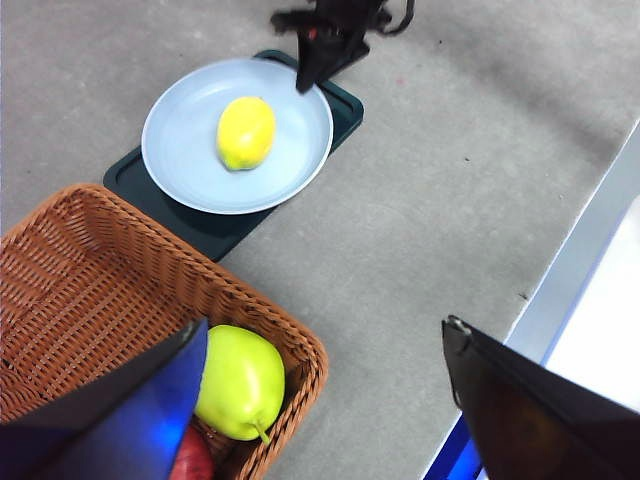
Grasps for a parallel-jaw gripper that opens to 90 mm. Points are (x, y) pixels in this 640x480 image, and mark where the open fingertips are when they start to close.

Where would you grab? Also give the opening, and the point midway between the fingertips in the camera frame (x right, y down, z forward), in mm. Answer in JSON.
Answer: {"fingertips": [[208, 146], [287, 130]], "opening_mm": 83, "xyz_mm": [-83, -107, 476]}

